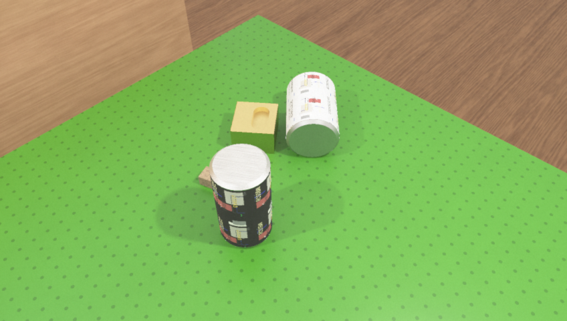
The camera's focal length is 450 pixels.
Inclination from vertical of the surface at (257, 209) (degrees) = 0
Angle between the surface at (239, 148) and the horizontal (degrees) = 0
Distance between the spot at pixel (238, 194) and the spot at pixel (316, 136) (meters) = 0.19
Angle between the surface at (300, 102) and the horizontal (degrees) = 29
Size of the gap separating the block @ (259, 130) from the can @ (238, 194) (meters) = 0.09
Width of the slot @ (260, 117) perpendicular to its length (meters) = 0.02
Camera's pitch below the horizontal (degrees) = 48
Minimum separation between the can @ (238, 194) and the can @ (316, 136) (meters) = 0.10
